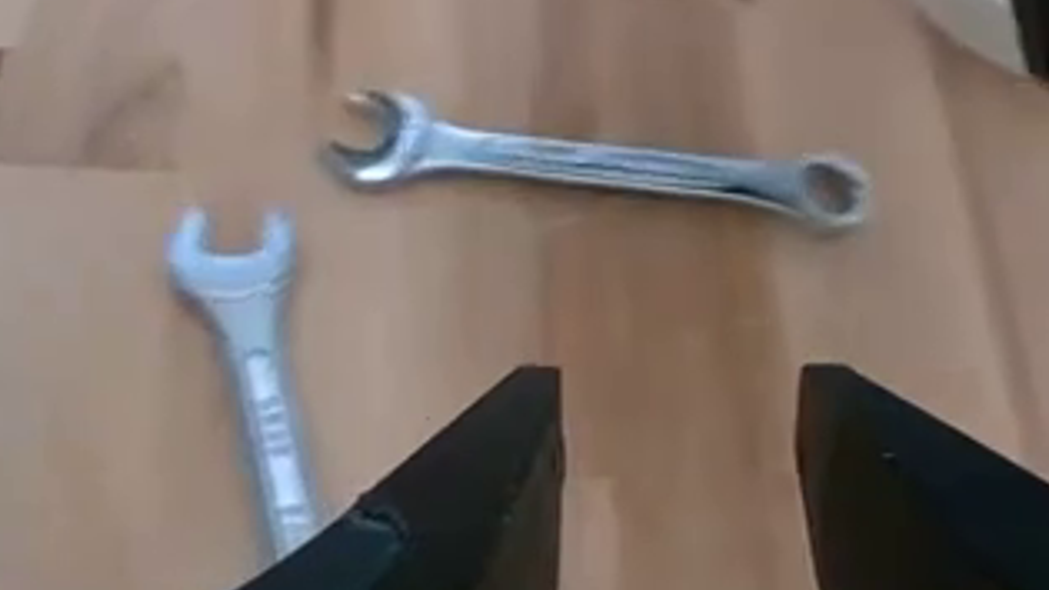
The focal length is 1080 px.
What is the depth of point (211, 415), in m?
0.20
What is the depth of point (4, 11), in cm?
24.7
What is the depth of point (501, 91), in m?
0.25
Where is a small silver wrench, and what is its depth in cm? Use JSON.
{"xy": [814, 188], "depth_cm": 25.1}
